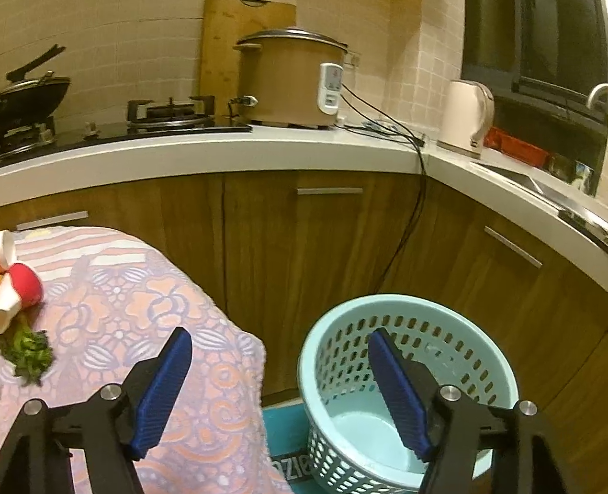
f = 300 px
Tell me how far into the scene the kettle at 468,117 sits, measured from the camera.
28.7 inches.
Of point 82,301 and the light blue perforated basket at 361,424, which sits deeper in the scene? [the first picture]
The light blue perforated basket at 361,424.
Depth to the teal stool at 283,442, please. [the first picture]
16.5 inches.
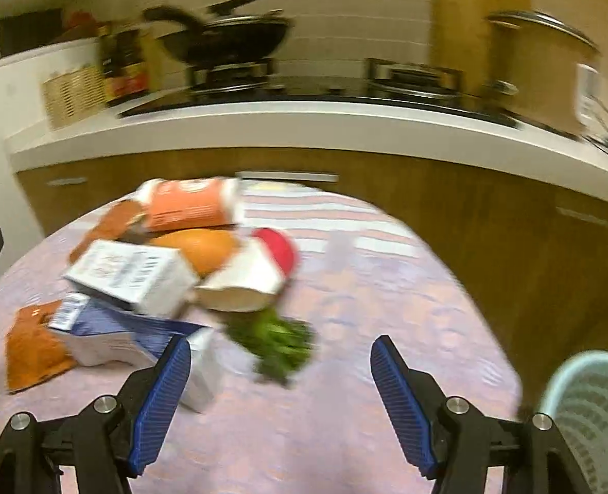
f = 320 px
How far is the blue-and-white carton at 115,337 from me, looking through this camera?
7.1 inches.
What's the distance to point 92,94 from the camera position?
26.1 inches.
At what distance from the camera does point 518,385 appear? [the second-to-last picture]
16.5 inches.
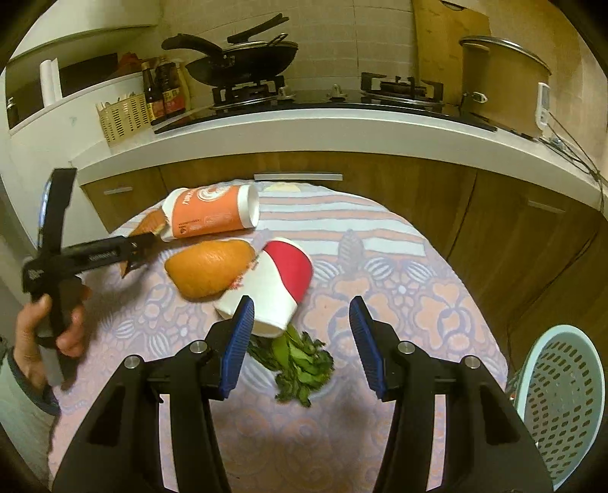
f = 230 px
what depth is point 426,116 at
11.9 inches.
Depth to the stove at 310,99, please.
15.1 inches.
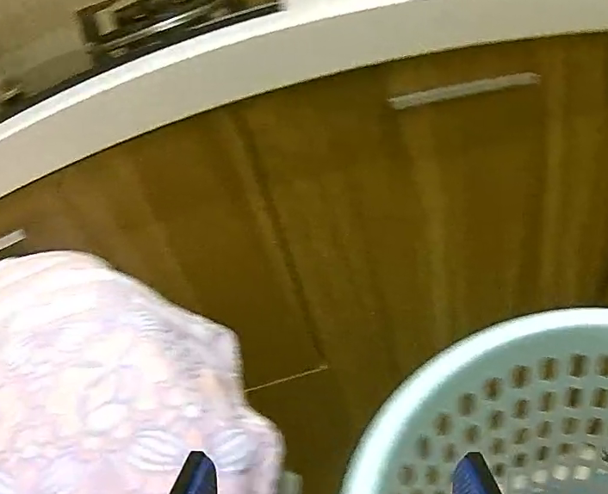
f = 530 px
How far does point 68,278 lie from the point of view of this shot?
14.9 inches.
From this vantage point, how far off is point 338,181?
19.5 inches.
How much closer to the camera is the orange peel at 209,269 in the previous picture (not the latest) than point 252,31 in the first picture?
22.7 inches.
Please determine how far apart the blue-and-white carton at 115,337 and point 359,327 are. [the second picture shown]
7.1 inches.
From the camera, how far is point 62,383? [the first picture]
6.0 inches.
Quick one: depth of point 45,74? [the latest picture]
23.0 inches.
